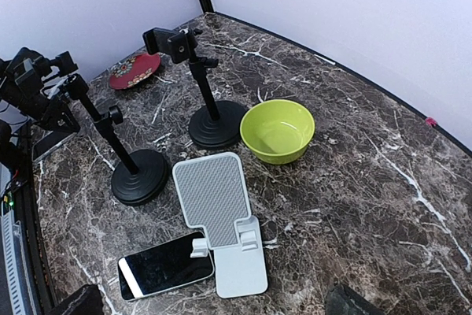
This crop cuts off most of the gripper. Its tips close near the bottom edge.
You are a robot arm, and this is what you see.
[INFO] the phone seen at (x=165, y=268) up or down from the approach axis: Down.
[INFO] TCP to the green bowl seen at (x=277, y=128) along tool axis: 14.2 in.
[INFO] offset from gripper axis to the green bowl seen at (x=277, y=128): Right 4.2 in, down 1.7 in.
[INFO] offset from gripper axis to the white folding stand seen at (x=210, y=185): Left 0.1 in, down 1.5 in.
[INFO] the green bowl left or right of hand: Right.
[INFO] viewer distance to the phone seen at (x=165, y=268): 14.0 in.
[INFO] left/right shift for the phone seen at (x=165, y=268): Left 2.6 in.
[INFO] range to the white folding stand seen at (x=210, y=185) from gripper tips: 6.4 in.
